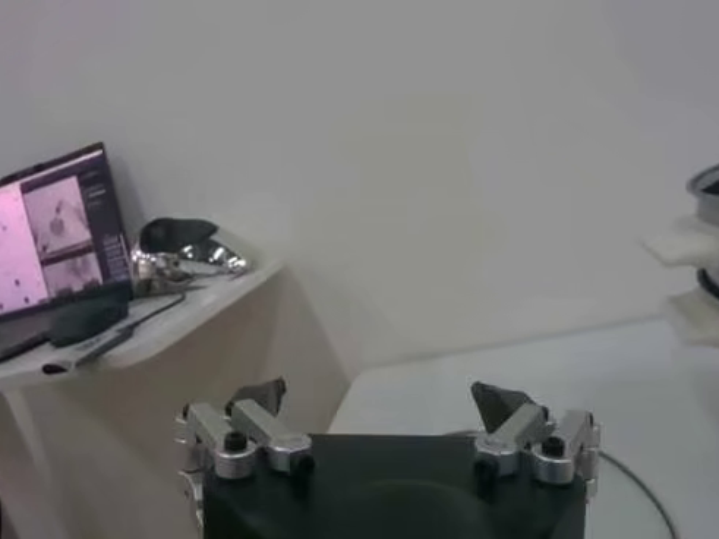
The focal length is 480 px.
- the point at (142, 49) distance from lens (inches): 29.4
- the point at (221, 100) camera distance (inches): 29.0
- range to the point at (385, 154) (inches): 27.4
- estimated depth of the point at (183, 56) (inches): 28.9
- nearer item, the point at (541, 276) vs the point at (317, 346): point at (541, 276)
